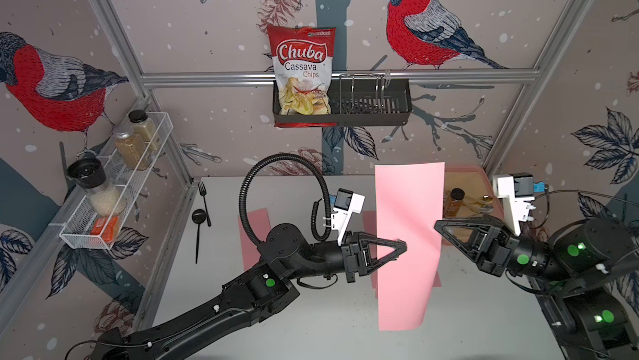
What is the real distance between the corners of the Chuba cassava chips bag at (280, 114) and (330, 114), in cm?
14.4
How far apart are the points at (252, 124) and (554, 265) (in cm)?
96.2
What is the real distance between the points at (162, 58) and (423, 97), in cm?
82.4
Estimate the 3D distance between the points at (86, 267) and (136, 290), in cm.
22.6
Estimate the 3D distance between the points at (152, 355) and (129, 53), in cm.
83.2
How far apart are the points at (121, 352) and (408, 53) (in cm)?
98.8
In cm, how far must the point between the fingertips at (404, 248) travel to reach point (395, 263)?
3.0
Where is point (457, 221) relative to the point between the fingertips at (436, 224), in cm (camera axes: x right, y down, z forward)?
2.8, -0.6, -1.4
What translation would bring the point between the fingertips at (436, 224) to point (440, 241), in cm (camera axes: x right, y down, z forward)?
1.1, 2.9, 1.0
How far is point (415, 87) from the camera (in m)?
1.023
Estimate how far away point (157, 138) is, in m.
0.864
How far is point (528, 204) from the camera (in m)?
0.459
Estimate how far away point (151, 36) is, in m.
0.876
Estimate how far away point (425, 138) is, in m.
1.180
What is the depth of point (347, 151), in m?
1.208
